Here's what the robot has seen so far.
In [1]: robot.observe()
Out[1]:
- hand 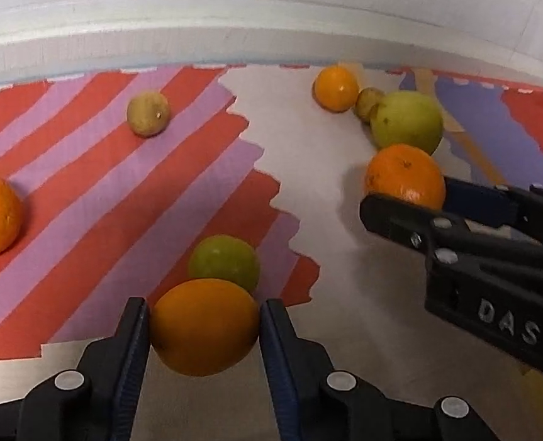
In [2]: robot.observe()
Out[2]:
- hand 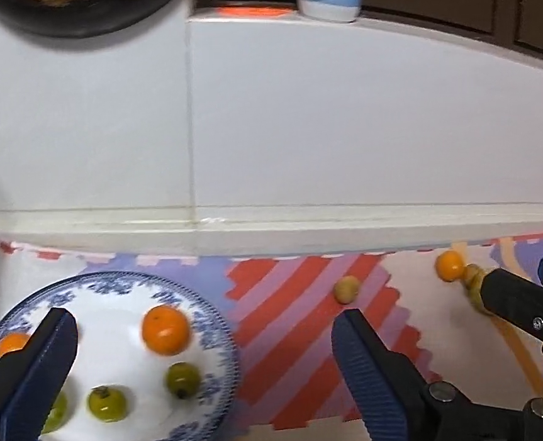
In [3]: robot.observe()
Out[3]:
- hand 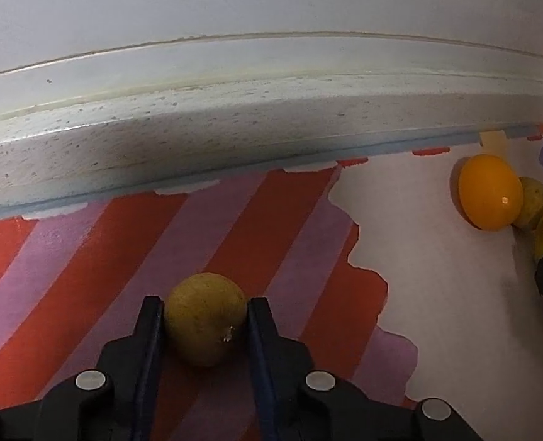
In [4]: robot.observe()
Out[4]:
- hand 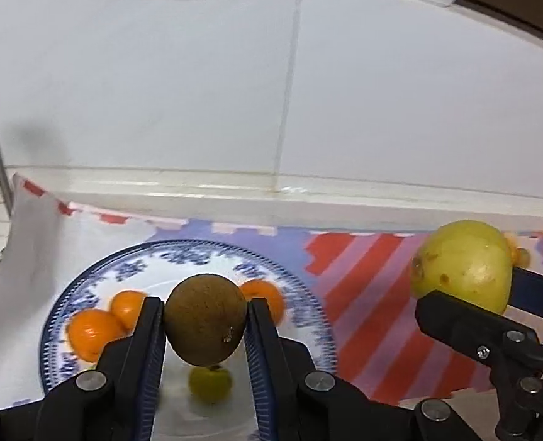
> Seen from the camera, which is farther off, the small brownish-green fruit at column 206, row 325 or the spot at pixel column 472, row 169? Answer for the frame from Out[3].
The spot at pixel column 472, row 169.
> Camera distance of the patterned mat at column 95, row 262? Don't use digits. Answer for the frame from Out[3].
Thirteen centimetres.
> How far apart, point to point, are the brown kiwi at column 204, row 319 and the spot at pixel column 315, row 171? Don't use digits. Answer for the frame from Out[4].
Twenty-nine centimetres.
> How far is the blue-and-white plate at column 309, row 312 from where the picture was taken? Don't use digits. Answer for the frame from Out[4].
Thirty-one centimetres.
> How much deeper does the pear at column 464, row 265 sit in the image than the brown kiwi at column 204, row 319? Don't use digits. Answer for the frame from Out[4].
Four centimetres.
